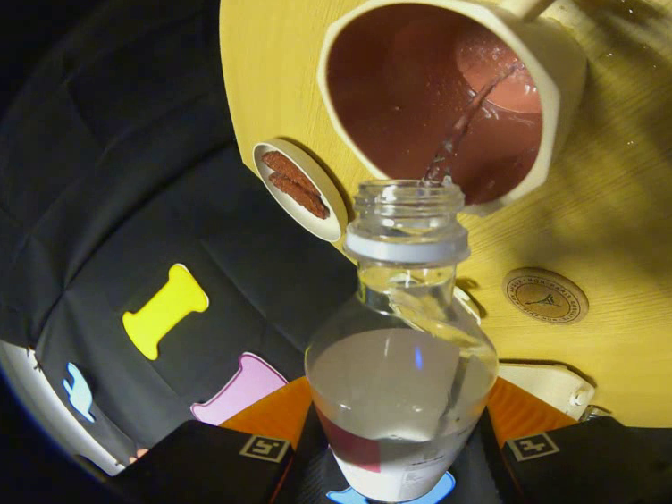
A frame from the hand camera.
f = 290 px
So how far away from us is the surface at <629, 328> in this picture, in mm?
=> 180
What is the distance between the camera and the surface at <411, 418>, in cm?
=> 7.0
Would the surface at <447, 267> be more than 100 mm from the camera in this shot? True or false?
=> False.
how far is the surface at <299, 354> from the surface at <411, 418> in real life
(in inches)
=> 23.1
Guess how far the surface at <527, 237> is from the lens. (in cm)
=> 22.3
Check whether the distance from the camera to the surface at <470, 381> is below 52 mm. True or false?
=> False.
